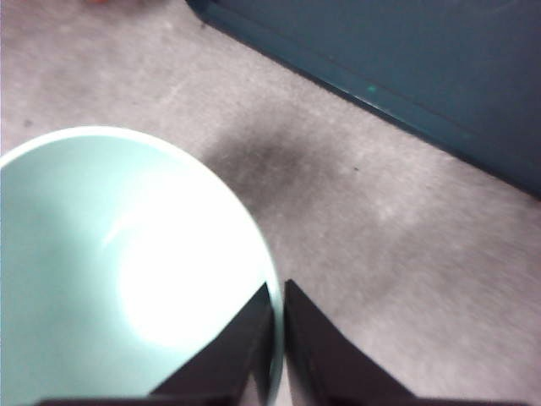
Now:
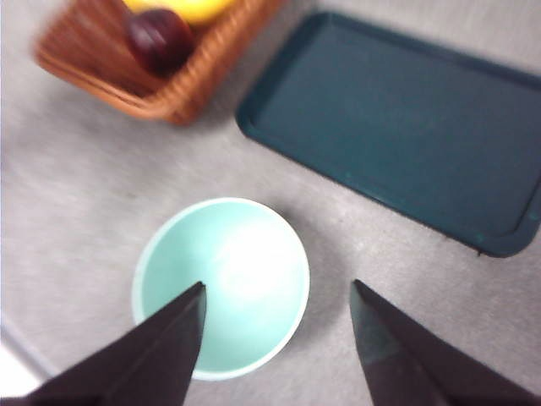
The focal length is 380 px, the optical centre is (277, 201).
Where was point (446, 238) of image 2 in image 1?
[535, 201]
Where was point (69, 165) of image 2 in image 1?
out of view
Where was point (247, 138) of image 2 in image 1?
[204, 24]
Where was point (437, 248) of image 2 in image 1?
[518, 218]
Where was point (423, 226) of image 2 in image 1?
[496, 180]
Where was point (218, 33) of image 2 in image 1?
out of view
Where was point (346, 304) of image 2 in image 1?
[360, 308]
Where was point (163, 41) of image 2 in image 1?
out of view
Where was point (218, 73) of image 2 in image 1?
out of view
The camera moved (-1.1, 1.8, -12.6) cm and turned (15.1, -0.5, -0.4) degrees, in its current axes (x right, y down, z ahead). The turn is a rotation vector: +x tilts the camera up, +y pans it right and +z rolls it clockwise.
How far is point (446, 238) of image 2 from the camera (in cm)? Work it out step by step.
Same point in image 1: (535, 201)
Lens distortion: small
Without the rotation = (535, 201) rotated by (-15.1, 0.5, 0.4) degrees = (549, 306)
Shift in x = 549 - 446 = 103 px
Pixels from centre = 549 - 277 = 272 px
Depth = (focal length * move right - pixels from centre * move ahead) / shift = (380 * (-1.1) - 272 * (-12.6)) / 103 = (-418 - (-3427.2)) / 103 = 3009.2 / 103 = 29.2 cm
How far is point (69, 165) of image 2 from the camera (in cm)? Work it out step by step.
Same point in image 1: out of view, so can't triangulate
Depth: about 39.1 cm
